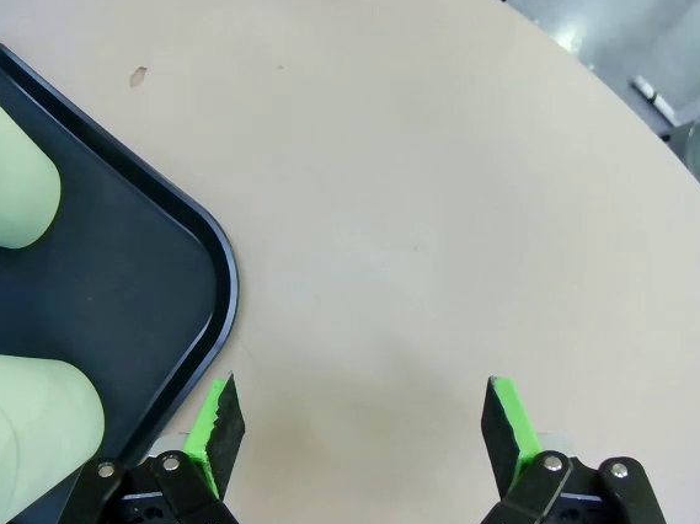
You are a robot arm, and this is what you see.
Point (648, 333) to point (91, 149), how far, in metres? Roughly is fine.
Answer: 0.41 m
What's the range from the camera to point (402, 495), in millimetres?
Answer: 240 mm
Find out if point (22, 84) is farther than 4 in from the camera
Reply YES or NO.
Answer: YES
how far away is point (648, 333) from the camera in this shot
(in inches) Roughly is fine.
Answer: 11 in
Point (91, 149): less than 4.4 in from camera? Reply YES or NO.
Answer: NO
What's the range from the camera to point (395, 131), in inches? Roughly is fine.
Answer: 11 in
